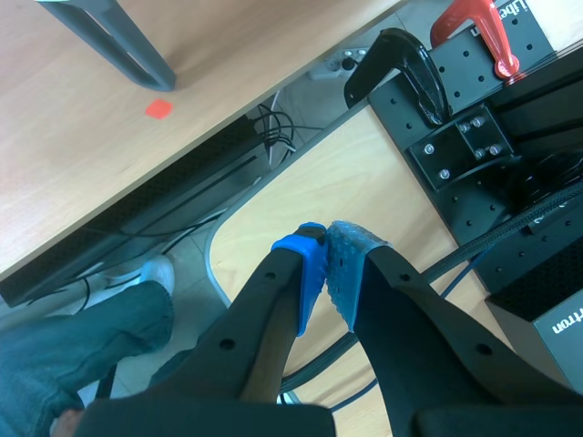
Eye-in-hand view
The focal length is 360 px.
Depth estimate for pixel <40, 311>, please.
80.4 cm

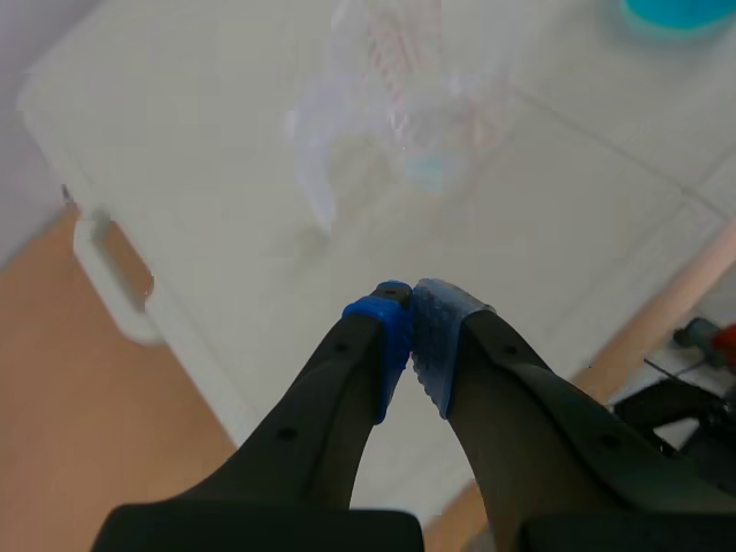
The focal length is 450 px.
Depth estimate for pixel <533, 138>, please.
27.9 cm

